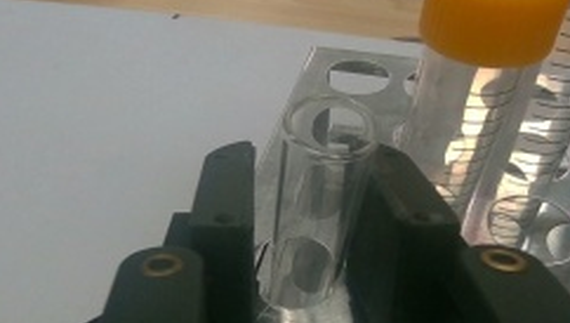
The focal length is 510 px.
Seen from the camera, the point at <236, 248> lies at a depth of 7.5 cm.
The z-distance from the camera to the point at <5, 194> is 22.6 cm.
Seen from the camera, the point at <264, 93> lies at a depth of 27.4 cm.
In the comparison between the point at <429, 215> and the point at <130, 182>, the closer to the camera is the point at <429, 215>.
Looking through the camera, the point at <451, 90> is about 8.6 cm away.
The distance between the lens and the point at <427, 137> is 9.0 cm.
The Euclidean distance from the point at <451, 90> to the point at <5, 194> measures 20.9 cm.
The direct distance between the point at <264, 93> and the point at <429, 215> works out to 20.5 cm.
